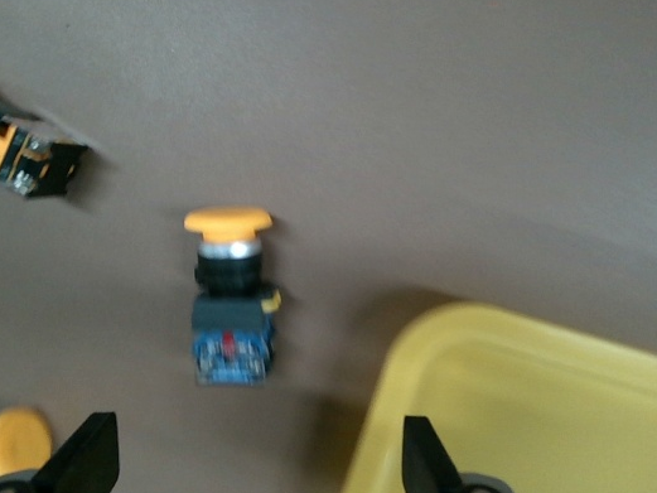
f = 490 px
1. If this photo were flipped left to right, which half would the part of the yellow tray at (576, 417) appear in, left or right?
left
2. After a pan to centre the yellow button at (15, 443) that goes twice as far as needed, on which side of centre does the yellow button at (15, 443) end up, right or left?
right
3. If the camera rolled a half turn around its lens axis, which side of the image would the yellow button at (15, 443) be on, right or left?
right
